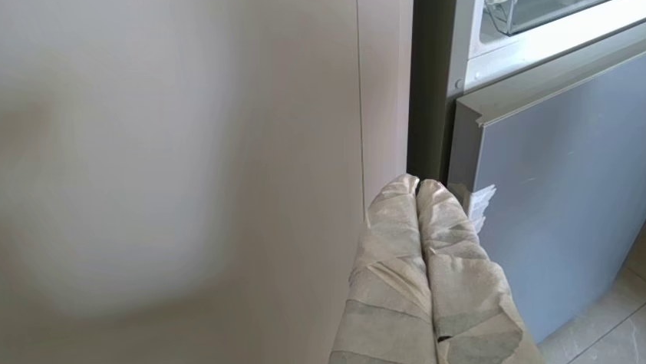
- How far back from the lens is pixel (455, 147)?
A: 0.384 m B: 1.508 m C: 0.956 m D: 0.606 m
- D
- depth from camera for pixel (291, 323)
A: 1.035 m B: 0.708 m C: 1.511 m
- B
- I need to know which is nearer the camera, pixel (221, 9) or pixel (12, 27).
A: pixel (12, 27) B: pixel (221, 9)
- A
